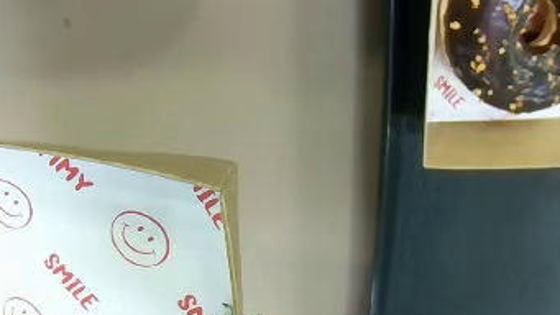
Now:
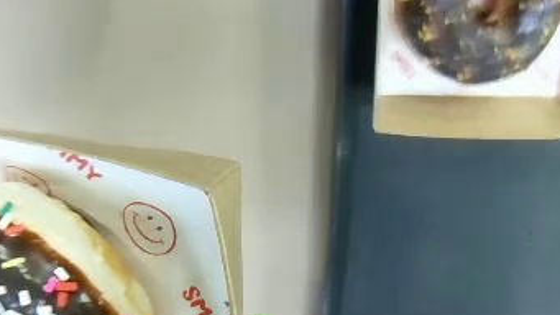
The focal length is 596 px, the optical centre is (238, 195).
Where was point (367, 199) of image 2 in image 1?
[409, 228]
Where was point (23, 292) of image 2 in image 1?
out of view
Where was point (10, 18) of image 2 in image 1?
[22, 58]
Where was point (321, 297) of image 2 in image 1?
out of view
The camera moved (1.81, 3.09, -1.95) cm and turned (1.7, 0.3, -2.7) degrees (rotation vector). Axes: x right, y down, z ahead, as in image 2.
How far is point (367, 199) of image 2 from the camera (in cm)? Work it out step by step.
In image 1: (409, 228)
Lens distortion: small
Without the rotation = (409, 228) rotated by (-1.7, -0.3, 2.7) degrees = (404, 254)
Disparity in y = 254 − 199 = 55 px
Pixels from centre = 254 − 195 = 59 px
Depth = (focal length × move down − pixels from centre × move ahead) / disparity = (596 × 3.09 − 59 × (-1.95)) / 55 = (1841.64 − (-115.05)) / 55 = 1956.69 / 55 = 35.6 cm
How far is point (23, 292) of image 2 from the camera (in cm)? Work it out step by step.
In image 1: out of view, so can't triangulate
Depth ≈ 13.9 cm
